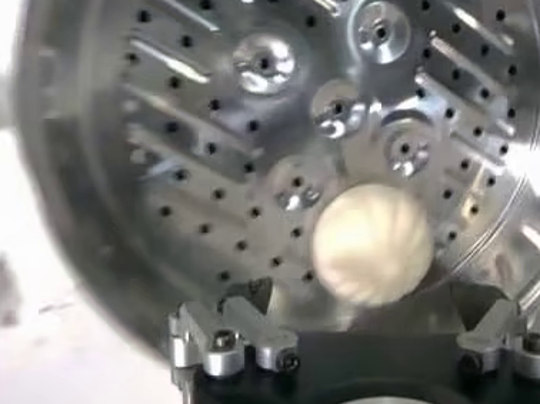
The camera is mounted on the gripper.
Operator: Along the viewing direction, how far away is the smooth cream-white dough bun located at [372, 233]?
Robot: 27.2 cm
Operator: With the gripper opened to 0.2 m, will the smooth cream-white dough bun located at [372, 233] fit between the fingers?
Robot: Yes
